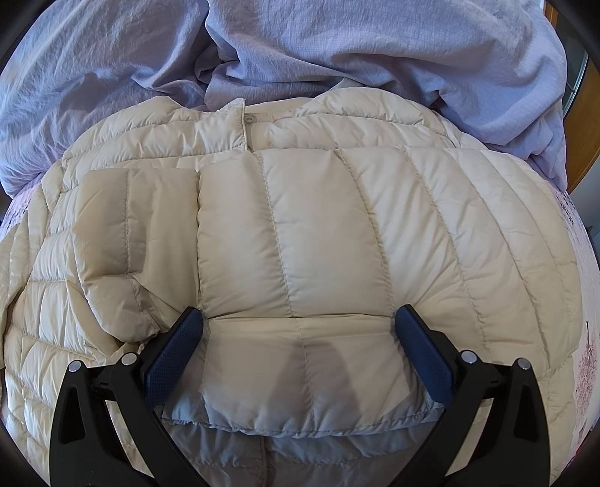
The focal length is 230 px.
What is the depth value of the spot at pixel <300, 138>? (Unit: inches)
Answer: 5.9 inches
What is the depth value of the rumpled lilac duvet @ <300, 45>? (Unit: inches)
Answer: 5.8 inches
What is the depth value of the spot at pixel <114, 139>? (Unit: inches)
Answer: 5.4 inches
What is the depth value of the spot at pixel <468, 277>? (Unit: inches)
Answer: 4.3 inches
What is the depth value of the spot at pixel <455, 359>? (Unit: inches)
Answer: 2.4 inches
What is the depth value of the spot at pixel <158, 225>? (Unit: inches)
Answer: 3.8 inches
